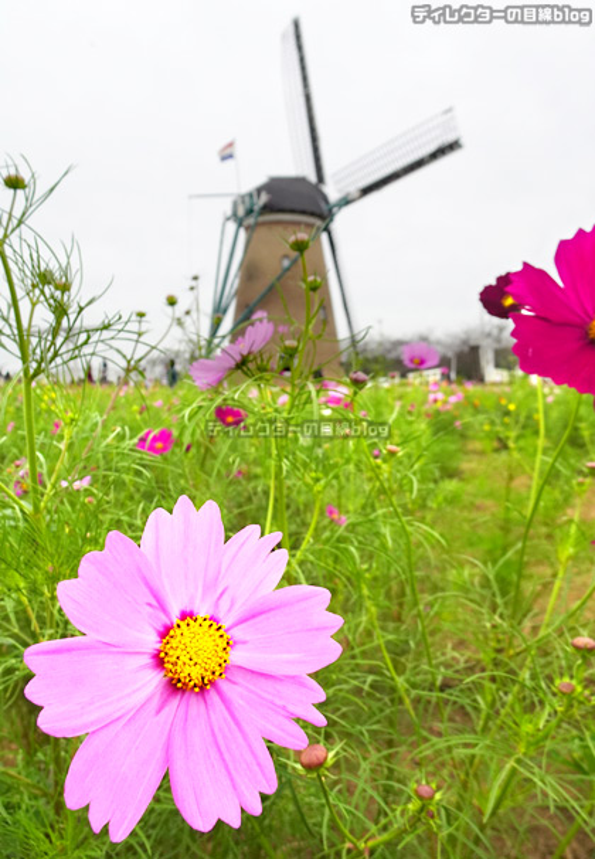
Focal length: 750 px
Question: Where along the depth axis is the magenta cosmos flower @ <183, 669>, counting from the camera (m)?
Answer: The estimated depth of the magenta cosmos flower @ <183, 669> from the camera is 0.172m.

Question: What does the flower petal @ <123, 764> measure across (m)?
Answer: The real width of the flower petal @ <123, 764> is roughly 0.019m.

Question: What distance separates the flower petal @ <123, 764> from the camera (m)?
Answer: The camera is separated from the flower petal @ <123, 764> by 0.163m.

